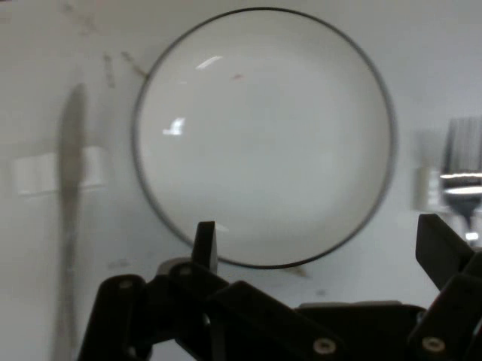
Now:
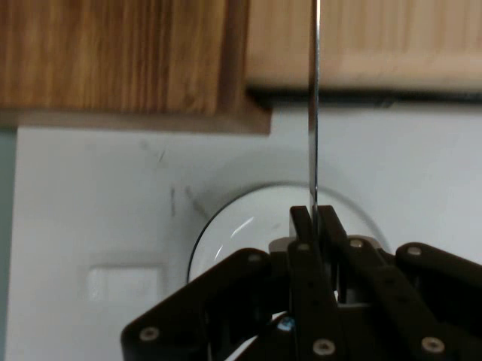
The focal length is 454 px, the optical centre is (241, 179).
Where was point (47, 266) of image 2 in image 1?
out of view
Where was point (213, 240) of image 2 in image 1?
[160, 100]
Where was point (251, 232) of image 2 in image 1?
[207, 90]
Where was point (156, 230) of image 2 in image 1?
[90, 107]
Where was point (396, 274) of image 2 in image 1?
on the gripper
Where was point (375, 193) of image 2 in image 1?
[349, 27]
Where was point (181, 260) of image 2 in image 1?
[125, 139]
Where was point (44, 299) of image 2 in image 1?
out of view
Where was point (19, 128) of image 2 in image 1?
out of view
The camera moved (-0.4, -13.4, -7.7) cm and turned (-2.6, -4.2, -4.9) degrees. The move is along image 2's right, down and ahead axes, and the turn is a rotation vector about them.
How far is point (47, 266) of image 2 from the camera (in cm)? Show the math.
Match in image 1: out of view, so can't triangulate
Estimated depth ≈ 47.3 cm
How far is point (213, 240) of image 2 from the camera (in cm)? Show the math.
Match in image 1: (160, 100)
Lens distortion: small
With the camera's turn undone = (160, 100) rotated by (2.6, 4.2, 4.9) degrees = (201, 74)
Shift in y = 74 - 240 = -166 px
Pixels from centre = 74 - 179 = -105 px
Depth = (focal length × move down - pixels from centre × move ahead) / shift = (454 × (-13.4) - (-105) × (-7.7)) / (-166) = (-6083.6 - 808.5) / (-166) = -6892.1 / (-166) = 41.5 cm
